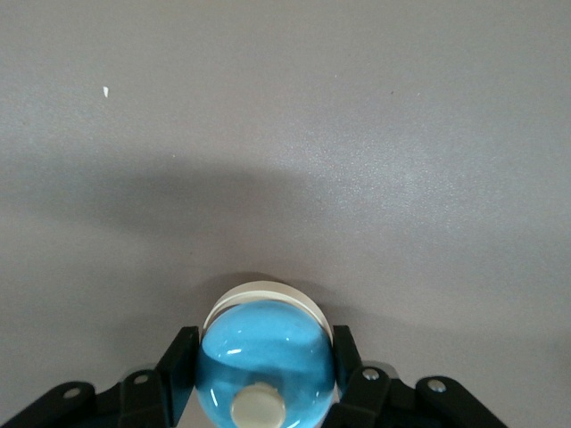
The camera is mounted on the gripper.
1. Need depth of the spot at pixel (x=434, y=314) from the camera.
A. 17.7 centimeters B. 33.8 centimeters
A. 17.7 centimeters
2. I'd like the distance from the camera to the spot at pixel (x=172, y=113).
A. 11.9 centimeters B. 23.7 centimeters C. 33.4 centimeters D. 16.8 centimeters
D. 16.8 centimeters
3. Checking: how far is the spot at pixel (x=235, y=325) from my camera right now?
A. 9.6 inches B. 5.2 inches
B. 5.2 inches
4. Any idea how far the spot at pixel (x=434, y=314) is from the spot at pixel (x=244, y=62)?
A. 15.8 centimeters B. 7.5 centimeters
A. 15.8 centimeters
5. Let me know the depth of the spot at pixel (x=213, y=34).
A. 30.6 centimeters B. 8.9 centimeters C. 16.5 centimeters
C. 16.5 centimeters
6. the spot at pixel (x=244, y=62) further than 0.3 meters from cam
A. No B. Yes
A. No
